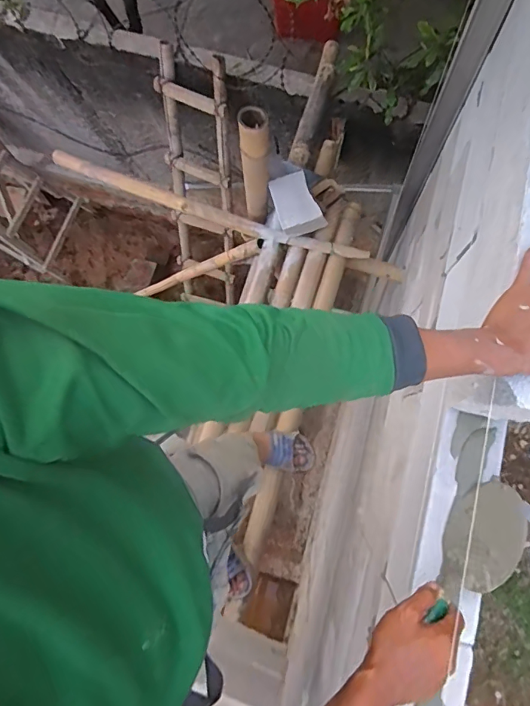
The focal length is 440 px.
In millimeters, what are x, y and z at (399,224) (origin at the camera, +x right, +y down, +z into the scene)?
(616, -592, 1880)

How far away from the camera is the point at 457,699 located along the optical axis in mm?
620

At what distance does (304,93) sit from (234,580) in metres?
2.044

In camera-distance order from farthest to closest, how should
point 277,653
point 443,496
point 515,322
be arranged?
point 277,653
point 443,496
point 515,322

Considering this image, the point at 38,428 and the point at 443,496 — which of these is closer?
the point at 38,428

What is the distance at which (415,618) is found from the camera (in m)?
0.523

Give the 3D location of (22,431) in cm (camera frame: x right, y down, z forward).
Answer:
(-11.2, 3.4, 23.2)

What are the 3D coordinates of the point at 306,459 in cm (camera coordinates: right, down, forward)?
(14.4, 32.0, 143.7)

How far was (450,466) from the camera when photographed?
0.655 m

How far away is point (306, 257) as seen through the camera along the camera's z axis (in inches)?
63.06

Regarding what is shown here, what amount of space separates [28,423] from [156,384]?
0.225ft

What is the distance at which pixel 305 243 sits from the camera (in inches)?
62.75

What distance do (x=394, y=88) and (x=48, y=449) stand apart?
169.5cm

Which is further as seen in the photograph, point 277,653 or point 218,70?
point 218,70

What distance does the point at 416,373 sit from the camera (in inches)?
16.06

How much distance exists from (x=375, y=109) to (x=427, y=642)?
1.990 metres

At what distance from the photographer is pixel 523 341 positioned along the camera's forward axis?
437 mm

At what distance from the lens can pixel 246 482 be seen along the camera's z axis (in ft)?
2.532

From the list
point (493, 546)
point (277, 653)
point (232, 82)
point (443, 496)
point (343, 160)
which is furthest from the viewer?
point (343, 160)

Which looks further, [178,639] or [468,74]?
[468,74]

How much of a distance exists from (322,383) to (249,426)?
3.863ft

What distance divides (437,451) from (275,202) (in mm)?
1189

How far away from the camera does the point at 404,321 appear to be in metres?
0.411
